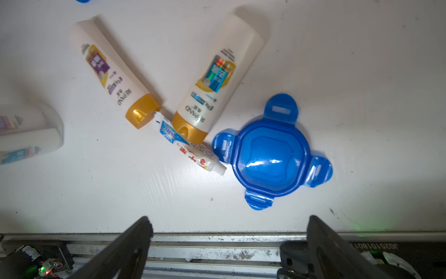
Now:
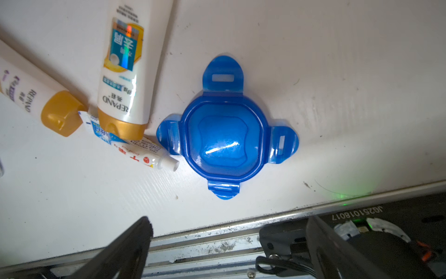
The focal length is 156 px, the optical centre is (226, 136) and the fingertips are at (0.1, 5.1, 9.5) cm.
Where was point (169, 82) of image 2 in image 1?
[234, 104]
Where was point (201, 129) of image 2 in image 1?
[252, 145]
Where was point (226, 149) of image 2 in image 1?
[270, 166]
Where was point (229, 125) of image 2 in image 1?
[277, 147]
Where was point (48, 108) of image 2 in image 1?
[136, 105]
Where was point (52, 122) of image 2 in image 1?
[135, 116]
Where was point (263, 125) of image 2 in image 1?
[306, 153]
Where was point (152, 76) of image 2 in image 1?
[226, 98]
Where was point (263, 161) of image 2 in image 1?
[300, 182]
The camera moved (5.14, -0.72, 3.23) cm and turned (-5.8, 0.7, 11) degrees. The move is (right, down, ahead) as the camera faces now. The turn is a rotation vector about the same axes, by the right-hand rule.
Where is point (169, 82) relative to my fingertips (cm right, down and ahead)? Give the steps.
Same point in image 1: (234, 104)
Lens distortion: small
Without the rotation = (234, 104) rotated by (5.8, -0.7, -11) degrees = (224, 86)
Shift in x = 224 - 169 = 55 px
Pixels from centre = 224 - 226 = -2 px
Depth = (focal length * move right - pixels from centre * move ahead) / shift = (156 * 5.14 - (-2) * 3.23) / 55 = (801.84 - (-6.46)) / 55 = 808.3 / 55 = 14.7 cm
Right of the camera: about -5.4 cm
Down from the camera: about -4.7 cm
Offset = (right, down, depth) - fingertips = (-5.4, -4.7, 14.7) - (0.1, 5.1, 9.5) = (-5.5, -9.8, 5.2) cm
Between the fingers? no
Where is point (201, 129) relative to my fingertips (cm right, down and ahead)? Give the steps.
Same point in image 1: (252, 145)
Lens distortion: small
Without the rotation = (252, 145) rotated by (5.8, -0.7, -11) degrees = (250, 124)
Shift in x = 250 - 201 = 49 px
Pixels from centre = 250 - 226 = 24 px
Depth = (focal length * move right - pixels from centre * move ahead) / shift = (156 * 5.14 - 24 * 3.23) / 49 = (801.84 - 77.52) / 49 = 724.32 / 49 = 14.8 cm
Right of the camera = (x - centre x) * depth / focal length = (201 - 226) * 14.8 / 156 = -2.4 cm
Down from the camera = (y - centre y) * depth / focal length = (129 - 136) * 14.8 / 156 = -0.7 cm
Offset = (right, down, depth) - fingertips = (-2.4, -0.7, 14.8) - (0.1, 5.1, 9.5) = (-2.5, -5.8, 5.3) cm
Between the fingers? no
